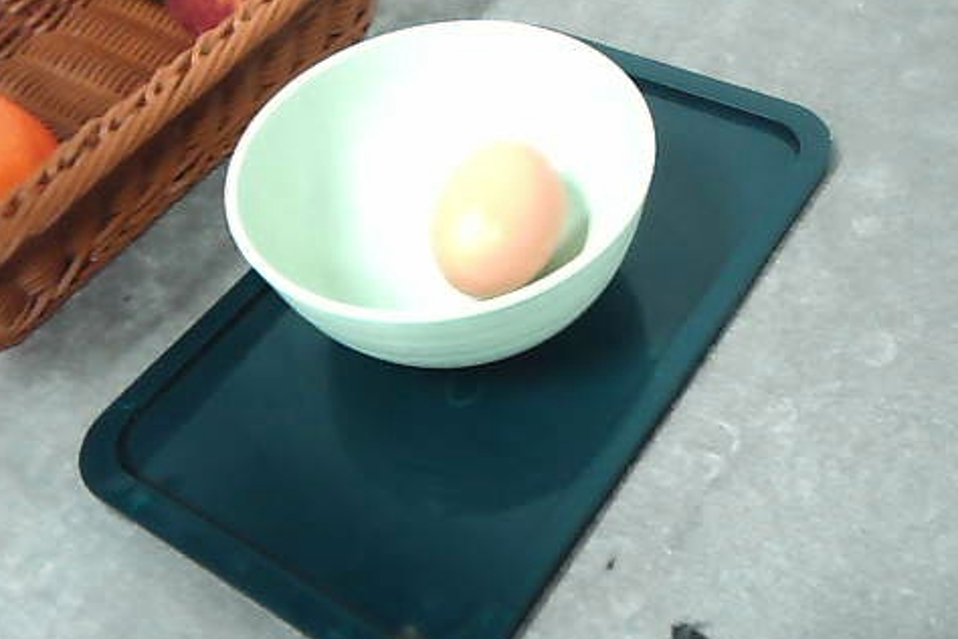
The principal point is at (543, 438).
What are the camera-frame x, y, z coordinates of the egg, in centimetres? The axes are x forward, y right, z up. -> 29.7, -1.4, 7.4
